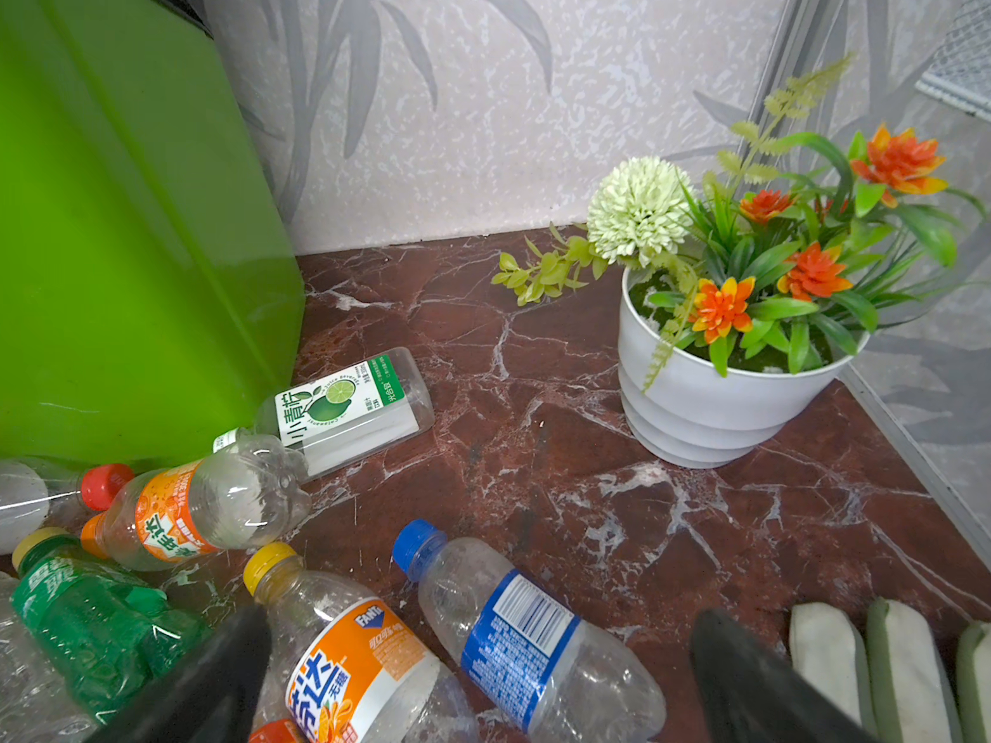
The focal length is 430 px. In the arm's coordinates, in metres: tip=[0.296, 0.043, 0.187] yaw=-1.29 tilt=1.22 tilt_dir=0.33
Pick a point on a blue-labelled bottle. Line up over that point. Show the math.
Blue-labelled bottle: at (514, 633)
Spot straight below the gripper: (512, 733)
Error right in the image ≈ 0.006 m
Error up in the image ≈ 0.031 m
Image right, in the arm's axes = (cos(yaw), sin(yaw)) = (cos(-1.29), sin(-1.29)) = (0.277, -0.961)
Image up, in the arm's axes = (-sin(yaw), cos(yaw)) = (0.961, 0.277)
Move = error right × image right + error up × image up = 0.006 × (0.277, -0.961) + 0.031 × (0.961, 0.277) = (0.031, 0.003) m
Goal = tip + move = (0.296, 0.043) + (0.031, 0.003) = (0.327, 0.046) m
Length of the move = √(0.031² + 0.003²) = 0.031 m
Lined up before the move (within 0.02 m)? 0.031 ≥ 0.02, so no
